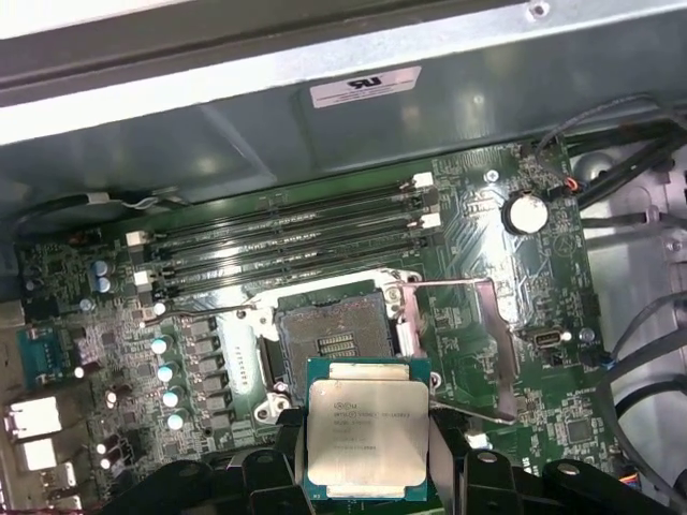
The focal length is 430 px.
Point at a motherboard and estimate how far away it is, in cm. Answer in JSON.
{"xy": [187, 315], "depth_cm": 23.3}
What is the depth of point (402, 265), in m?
0.233
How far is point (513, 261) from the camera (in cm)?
23.3
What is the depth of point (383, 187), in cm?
22.7
